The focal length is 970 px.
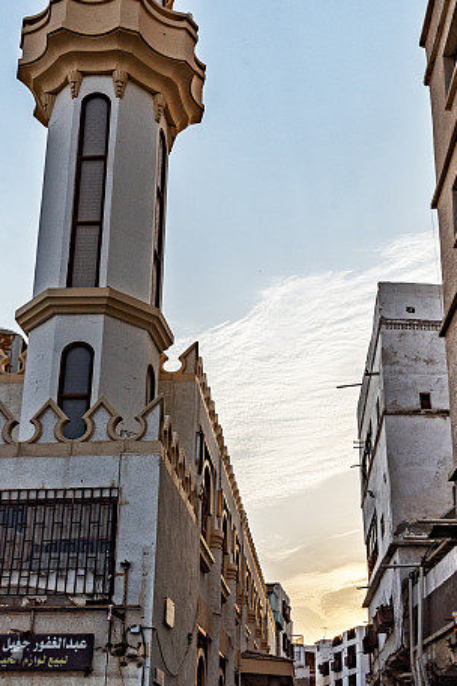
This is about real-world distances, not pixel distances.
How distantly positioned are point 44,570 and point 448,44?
16248 millimetres

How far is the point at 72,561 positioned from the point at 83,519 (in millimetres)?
578

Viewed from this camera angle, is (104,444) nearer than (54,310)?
Yes

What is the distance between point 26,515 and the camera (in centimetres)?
1349

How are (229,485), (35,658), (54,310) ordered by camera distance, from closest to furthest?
(35,658)
(54,310)
(229,485)

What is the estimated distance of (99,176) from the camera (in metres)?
19.1

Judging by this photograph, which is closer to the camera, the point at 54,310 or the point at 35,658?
the point at 35,658

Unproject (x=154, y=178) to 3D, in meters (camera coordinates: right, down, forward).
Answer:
(-1.49, -3.32, 19.75)

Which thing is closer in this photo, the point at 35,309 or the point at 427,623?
the point at 35,309

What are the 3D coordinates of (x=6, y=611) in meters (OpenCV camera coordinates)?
(-2.85, 3.47, 12.74)

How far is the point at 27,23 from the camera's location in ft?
70.1

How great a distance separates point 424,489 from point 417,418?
2938 millimetres

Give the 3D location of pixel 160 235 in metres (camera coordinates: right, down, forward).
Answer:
(-1.42, -2.25, 20.47)

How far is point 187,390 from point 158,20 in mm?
7794

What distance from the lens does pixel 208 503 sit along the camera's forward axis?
2239 cm

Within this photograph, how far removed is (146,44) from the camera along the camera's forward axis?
65.1ft

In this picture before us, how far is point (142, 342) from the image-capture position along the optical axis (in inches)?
725

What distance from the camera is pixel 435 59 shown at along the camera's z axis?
79.8 ft

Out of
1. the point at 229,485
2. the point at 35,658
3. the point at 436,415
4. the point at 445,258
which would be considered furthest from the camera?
the point at 436,415

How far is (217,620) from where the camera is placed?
2248cm

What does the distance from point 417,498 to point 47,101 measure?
70.7 ft

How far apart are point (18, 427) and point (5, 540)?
6.59ft

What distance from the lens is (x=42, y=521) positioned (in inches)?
526
